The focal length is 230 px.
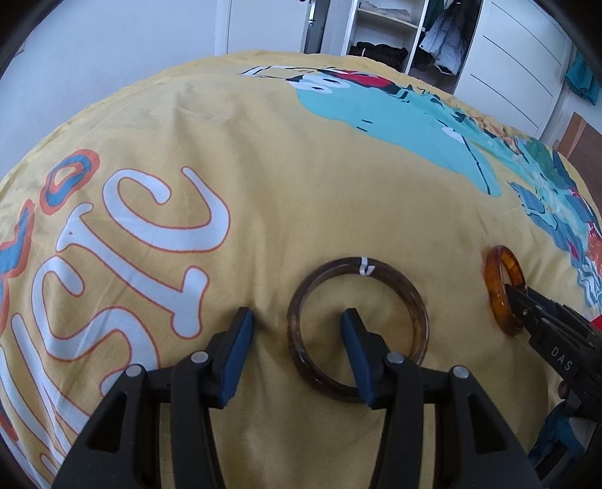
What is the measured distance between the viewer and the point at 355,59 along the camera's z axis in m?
0.61

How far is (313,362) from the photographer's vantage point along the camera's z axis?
0.09 m

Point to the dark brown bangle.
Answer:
[295, 327]

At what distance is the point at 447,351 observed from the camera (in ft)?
0.32

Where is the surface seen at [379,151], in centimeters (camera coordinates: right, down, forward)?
(7.5, -9.4, 18.9)

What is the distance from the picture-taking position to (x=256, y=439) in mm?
67

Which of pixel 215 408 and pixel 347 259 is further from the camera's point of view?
pixel 347 259

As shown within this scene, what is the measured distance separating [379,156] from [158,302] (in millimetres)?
198

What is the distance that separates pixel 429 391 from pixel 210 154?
188 mm

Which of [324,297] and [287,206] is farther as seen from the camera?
[287,206]

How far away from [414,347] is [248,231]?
0.11m

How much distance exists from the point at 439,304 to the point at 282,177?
5.05 inches

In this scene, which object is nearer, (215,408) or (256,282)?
(215,408)

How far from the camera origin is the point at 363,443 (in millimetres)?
72

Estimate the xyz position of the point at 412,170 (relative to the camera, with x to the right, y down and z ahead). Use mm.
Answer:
(102, -75, 179)

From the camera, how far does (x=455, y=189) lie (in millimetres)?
176

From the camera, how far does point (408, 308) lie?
0.11 meters

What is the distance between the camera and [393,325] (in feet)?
0.35
